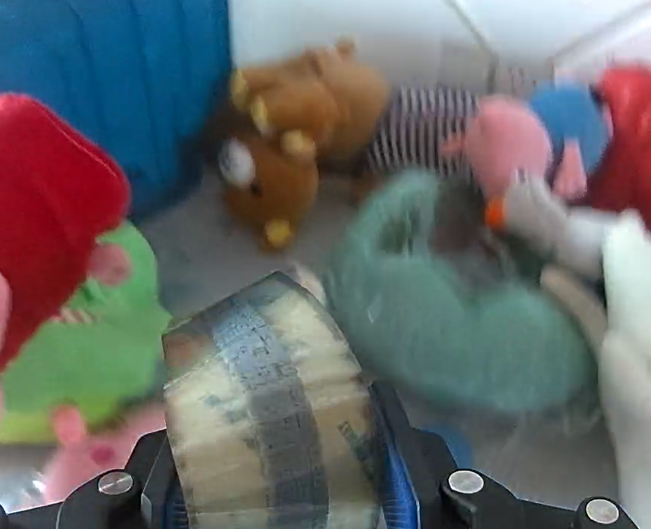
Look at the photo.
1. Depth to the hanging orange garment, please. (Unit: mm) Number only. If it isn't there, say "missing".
missing
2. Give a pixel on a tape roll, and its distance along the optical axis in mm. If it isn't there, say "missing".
x=271, y=436, 90 mm
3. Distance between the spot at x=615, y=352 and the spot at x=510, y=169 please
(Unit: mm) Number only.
219
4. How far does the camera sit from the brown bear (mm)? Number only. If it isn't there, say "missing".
435
